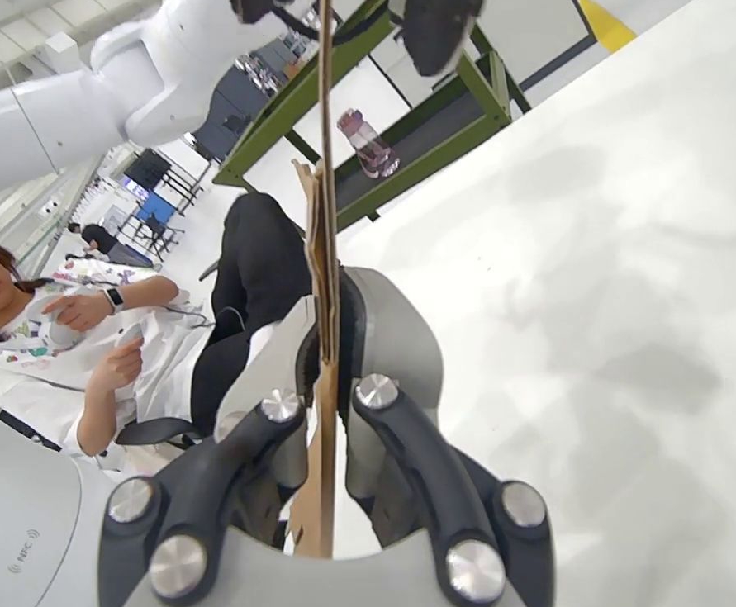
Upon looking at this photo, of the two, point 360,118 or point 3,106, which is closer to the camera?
point 3,106

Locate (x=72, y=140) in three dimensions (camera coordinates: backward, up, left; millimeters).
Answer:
(-374, 171, 310)

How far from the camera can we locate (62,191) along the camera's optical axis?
4661 mm

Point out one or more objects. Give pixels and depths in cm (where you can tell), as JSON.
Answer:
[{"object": "thin carton", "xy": [322, 82]}, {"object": "green-framed rack", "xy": [404, 124], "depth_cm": 107.3}]

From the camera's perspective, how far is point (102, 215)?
4.55 meters

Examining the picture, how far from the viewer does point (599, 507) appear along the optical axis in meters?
0.23

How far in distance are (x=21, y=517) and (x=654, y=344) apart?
0.55m

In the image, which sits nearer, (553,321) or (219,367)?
(553,321)

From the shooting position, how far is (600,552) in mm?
218

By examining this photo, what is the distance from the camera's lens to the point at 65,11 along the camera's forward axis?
4.25m

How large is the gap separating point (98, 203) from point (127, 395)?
4929 millimetres

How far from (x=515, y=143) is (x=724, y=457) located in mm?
367

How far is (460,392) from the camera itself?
1.131ft

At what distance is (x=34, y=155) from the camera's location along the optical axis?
0.36m

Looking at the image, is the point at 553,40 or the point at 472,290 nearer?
the point at 472,290

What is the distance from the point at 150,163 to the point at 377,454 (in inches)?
223.82

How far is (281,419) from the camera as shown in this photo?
0.08 meters

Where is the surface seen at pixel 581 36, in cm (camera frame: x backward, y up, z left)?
(-119.2, 84.5, -67.8)
